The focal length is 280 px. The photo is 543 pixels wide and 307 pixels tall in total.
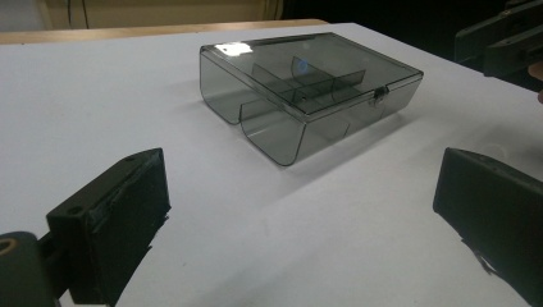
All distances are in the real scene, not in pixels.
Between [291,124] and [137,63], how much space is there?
211 mm

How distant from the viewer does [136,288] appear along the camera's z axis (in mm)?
123

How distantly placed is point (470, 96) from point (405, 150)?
8.81 inches

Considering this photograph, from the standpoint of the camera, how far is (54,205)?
148 mm

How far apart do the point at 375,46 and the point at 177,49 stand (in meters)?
0.353

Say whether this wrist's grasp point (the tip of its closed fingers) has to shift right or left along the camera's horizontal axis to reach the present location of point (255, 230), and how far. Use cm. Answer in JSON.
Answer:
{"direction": "left", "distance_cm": 1.9}

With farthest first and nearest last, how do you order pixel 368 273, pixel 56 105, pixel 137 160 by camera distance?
1. pixel 56 105
2. pixel 368 273
3. pixel 137 160

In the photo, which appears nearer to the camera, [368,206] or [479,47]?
[368,206]

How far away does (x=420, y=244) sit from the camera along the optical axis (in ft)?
0.555

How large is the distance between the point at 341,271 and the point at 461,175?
98mm

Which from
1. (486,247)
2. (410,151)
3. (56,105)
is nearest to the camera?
(486,247)

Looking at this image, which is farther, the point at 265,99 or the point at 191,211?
the point at 265,99

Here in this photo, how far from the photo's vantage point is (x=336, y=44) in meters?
0.332

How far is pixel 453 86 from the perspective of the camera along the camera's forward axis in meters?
0.407

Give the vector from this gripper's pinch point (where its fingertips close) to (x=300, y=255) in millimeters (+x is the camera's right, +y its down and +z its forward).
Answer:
(6, 53, 38)

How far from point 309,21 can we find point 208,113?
20.56 inches

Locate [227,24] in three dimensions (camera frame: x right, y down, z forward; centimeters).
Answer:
(-8.4, -24.7, 53.0)

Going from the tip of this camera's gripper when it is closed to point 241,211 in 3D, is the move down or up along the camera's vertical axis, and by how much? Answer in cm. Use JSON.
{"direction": "down", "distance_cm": 3.3}

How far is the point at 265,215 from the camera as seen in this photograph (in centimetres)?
16.7

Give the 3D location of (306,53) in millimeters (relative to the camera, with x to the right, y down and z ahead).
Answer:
(41, -118, 325)

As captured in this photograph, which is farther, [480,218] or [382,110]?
[382,110]

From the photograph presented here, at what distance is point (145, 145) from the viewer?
7.78 inches

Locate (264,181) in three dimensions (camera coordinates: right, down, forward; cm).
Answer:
(-0.5, 1.9, 19.0)

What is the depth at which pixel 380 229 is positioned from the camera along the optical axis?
0.173 m

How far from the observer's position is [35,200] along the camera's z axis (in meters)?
0.149

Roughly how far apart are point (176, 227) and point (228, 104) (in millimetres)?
110

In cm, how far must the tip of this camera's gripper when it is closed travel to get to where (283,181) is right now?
8.3
